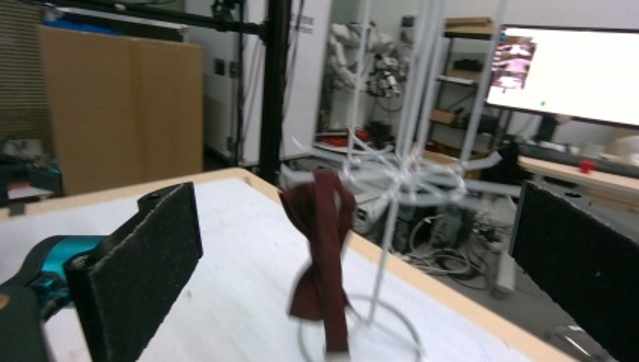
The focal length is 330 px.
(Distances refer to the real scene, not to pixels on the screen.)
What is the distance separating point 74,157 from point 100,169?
13.6 cm

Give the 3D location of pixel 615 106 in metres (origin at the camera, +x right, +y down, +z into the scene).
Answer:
(1.196, -0.299, 1.315)

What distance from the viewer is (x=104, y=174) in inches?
74.16

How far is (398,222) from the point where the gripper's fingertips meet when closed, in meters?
1.70

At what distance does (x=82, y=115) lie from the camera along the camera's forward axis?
5.642 feet

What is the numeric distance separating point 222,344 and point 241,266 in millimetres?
134

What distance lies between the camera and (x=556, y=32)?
135.9 cm

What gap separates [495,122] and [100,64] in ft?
9.56

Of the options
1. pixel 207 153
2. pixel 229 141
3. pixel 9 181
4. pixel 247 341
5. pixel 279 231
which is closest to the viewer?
pixel 247 341

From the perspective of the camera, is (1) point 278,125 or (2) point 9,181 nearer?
(2) point 9,181

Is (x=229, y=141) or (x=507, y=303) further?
(x=229, y=141)

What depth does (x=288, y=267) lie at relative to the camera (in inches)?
18.35

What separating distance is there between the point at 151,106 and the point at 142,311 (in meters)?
2.10

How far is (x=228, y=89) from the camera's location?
2320mm

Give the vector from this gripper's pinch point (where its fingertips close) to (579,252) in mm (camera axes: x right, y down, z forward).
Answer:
(51, 10, -38)

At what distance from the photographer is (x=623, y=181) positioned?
1.12 meters

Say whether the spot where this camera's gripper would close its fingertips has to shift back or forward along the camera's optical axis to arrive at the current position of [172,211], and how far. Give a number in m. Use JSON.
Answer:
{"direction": "back", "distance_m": 0.031}

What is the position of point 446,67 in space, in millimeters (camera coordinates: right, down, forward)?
(1264, -1124, 3245)

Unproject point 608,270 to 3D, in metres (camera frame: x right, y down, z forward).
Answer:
(0.060, 0.019, 0.068)

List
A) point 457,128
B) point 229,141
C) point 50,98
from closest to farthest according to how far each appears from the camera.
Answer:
point 50,98, point 229,141, point 457,128

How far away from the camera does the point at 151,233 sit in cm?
7.1

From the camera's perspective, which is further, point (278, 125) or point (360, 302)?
point (278, 125)

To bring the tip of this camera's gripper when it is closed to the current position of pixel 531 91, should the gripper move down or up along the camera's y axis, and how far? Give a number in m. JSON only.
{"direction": "up", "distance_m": 0.406}

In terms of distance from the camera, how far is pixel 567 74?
137.1cm

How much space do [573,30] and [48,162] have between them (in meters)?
2.79

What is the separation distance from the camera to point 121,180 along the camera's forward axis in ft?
6.39

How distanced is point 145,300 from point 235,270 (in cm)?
40.1
